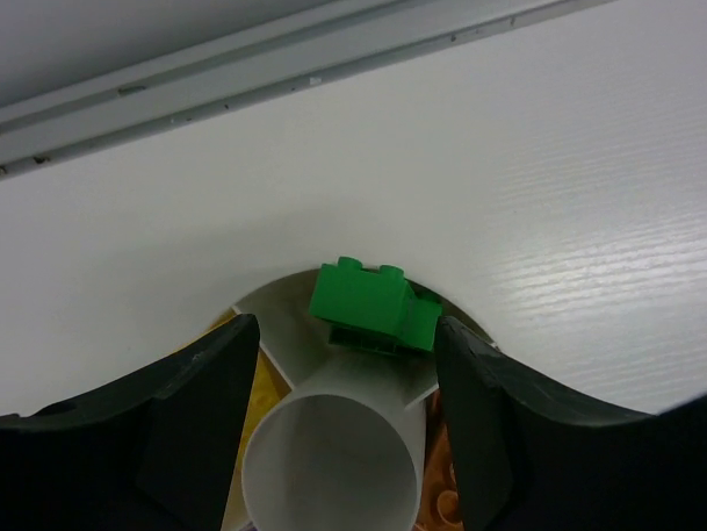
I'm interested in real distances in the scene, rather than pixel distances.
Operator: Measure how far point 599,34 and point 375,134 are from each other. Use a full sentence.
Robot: The actual distance between point 599,34 and point 375,134 is close to 13.3 centimeters.
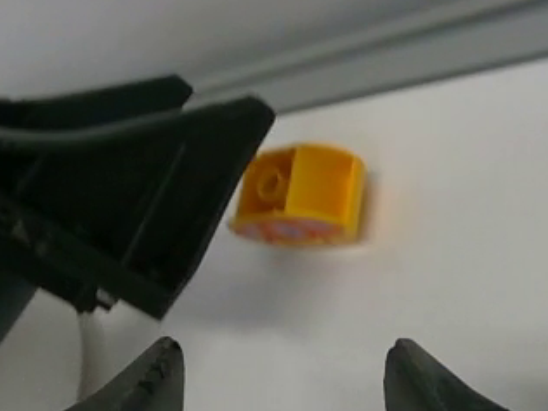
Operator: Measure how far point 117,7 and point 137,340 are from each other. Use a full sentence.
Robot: The actual distance between point 117,7 and point 137,340 is close to 21.3 centimeters.
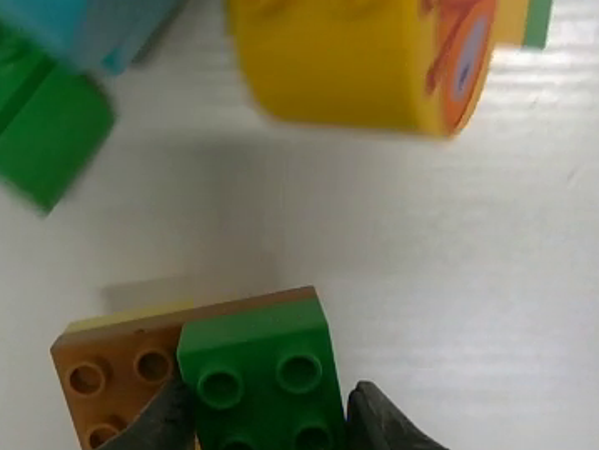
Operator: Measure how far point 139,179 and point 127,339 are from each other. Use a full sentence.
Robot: The actual distance between point 139,179 and point 127,339 is close to 4.7 centimeters.
